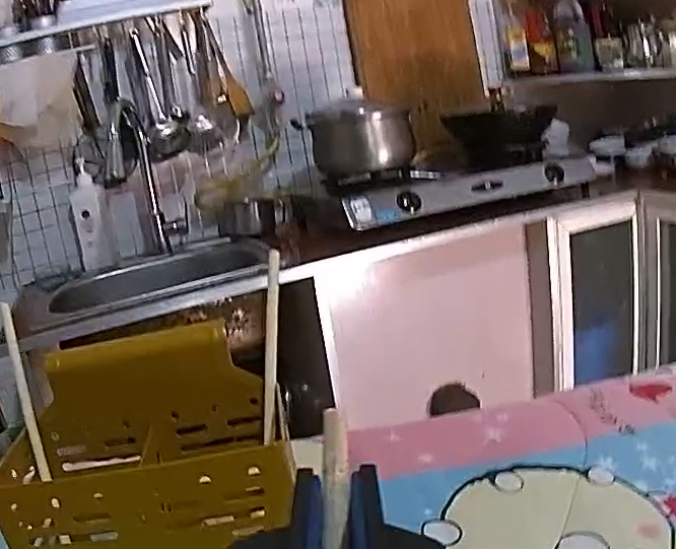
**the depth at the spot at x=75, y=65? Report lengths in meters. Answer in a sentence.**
The spot at x=75, y=65 appears at a camera distance of 1.38 meters.

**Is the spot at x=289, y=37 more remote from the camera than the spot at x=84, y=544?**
yes

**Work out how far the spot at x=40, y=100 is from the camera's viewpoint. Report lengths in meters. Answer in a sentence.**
Looking through the camera, the spot at x=40, y=100 is about 1.31 meters away.

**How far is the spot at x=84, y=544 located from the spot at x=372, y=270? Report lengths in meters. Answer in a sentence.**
A string stretched from the spot at x=84, y=544 to the spot at x=372, y=270 would measure 1.06 meters.

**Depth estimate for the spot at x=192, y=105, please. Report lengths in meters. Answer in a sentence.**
Along the camera's viewing axis, the spot at x=192, y=105 is 1.55 meters out.

